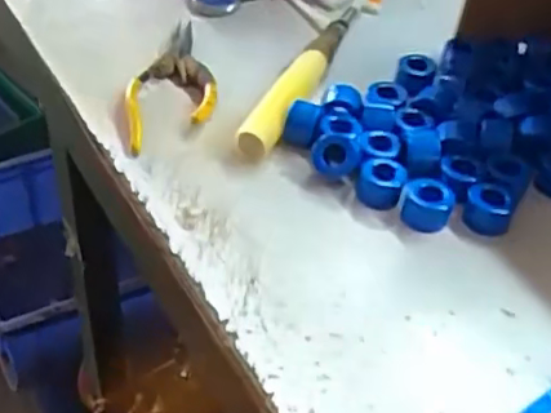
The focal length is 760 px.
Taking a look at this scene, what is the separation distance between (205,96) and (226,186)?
8.6 cm

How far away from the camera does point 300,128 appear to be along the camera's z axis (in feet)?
1.671

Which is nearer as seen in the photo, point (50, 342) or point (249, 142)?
point (249, 142)

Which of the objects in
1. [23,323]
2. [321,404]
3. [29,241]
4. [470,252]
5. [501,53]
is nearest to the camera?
[321,404]

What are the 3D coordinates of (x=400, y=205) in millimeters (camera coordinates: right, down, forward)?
(74, -1, 469)

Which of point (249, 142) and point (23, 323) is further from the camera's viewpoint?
point (23, 323)

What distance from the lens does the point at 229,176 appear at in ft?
1.615

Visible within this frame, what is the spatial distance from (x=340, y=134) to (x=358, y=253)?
0.286 ft

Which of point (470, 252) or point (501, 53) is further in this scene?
point (501, 53)

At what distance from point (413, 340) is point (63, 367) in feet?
2.252

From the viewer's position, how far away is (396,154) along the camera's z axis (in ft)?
1.601

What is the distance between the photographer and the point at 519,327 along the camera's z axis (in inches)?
16.54

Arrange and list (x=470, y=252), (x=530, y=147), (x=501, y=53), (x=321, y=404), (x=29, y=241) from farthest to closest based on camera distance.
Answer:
1. (x=29, y=241)
2. (x=501, y=53)
3. (x=530, y=147)
4. (x=470, y=252)
5. (x=321, y=404)

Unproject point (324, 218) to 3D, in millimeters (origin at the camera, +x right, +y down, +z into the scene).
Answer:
(28, 7, 456)

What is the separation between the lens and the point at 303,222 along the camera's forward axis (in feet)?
1.493

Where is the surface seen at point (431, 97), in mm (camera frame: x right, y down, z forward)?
(105, -75, 536)

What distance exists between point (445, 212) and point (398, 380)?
116 millimetres

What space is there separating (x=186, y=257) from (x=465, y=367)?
0.512ft

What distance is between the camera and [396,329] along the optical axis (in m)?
0.407

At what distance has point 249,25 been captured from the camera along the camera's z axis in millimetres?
674

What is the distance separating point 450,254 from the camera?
451 mm

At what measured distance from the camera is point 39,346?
0.962m

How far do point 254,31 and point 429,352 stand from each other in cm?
37.4
